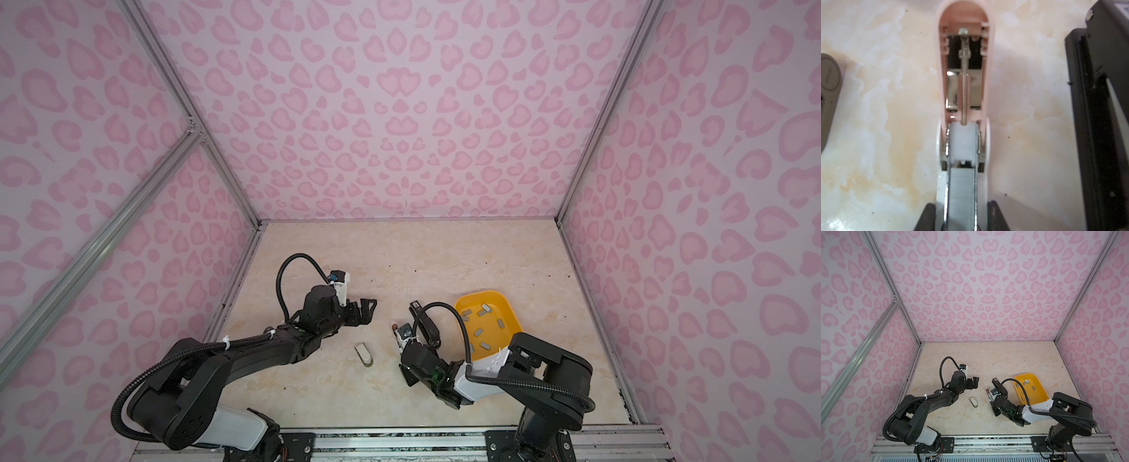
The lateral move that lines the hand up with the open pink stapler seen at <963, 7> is 0.003 m to the right.
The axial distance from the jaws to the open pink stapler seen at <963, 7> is 0.007 m.
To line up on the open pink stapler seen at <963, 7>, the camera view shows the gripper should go up.
